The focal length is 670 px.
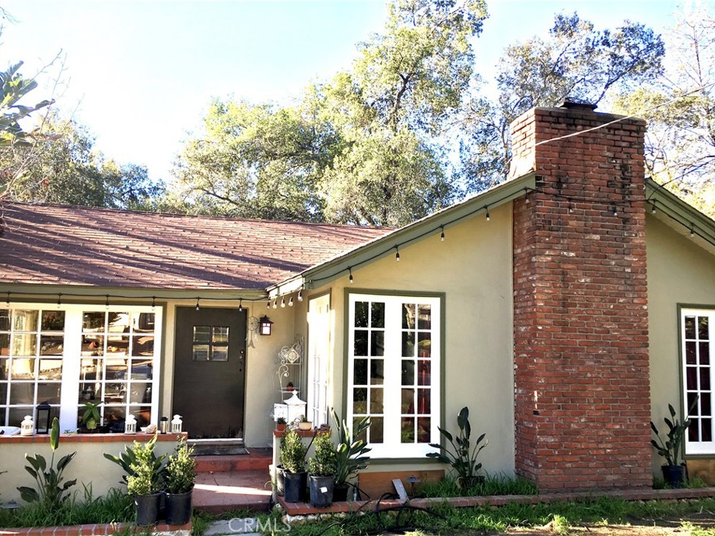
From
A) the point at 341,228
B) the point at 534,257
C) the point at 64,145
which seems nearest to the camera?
the point at 534,257

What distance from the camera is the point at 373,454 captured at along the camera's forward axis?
7407 millimetres

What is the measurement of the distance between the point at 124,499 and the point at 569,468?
4720mm

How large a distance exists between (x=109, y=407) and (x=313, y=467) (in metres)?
3.29

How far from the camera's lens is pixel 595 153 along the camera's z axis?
8.01m

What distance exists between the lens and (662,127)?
20.5m

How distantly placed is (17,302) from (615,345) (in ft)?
23.6

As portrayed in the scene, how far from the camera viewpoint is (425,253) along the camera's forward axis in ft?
25.7

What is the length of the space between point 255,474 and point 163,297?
248cm

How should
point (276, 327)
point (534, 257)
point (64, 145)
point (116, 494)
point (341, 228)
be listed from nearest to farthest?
point (116, 494), point (534, 257), point (276, 327), point (341, 228), point (64, 145)

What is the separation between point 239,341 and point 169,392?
1.22m

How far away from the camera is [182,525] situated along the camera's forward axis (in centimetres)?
603

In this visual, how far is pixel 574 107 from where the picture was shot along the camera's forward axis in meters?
8.05

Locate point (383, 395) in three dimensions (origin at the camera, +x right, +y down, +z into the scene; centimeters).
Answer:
(30, 144, 755)

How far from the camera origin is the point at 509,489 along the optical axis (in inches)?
290

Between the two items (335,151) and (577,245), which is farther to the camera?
(335,151)

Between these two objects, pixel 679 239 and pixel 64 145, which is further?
pixel 64 145

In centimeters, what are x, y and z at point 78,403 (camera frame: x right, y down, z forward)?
(-348, 169, 833)

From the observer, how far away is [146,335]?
877 centimetres

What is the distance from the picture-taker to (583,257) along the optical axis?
781cm

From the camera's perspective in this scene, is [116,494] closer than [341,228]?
Yes

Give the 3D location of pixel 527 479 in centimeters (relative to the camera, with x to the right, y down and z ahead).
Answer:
(192, 239, 756)

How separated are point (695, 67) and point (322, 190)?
12.3m
